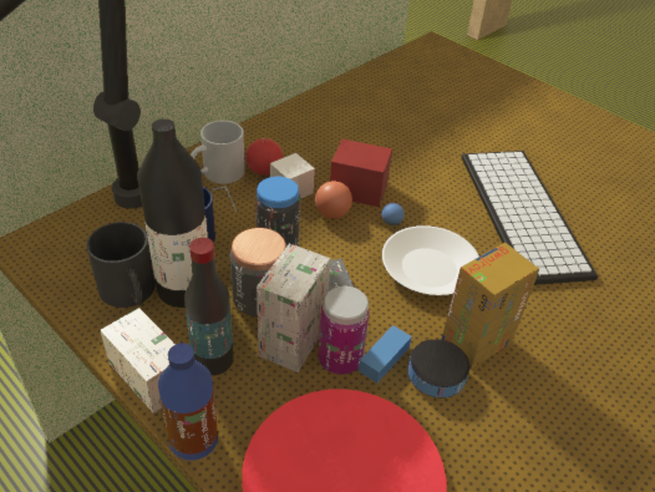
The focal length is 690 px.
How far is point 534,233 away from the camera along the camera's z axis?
1.24 m

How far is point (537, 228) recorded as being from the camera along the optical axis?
49.05 inches

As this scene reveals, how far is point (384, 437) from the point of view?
93.1 centimetres

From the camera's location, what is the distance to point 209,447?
89.8 centimetres

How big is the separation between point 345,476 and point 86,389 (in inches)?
40.74

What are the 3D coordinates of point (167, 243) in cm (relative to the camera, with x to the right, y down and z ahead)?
(-23.0, -0.3, 99.3)

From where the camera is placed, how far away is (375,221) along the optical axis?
126.4cm

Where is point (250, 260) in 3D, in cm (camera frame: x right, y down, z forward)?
(-11.1, 2.2, 100.5)

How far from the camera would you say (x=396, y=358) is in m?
1.02

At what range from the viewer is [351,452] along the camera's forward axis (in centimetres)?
91.5

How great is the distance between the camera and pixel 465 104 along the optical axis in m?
1.57

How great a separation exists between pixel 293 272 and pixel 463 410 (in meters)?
0.31

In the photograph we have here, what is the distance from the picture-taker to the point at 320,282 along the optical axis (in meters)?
0.96

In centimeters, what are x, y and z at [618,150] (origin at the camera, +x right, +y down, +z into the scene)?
(60.8, -20.0, 146.8)

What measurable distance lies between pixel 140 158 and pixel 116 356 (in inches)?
23.96

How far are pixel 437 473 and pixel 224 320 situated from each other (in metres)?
0.34
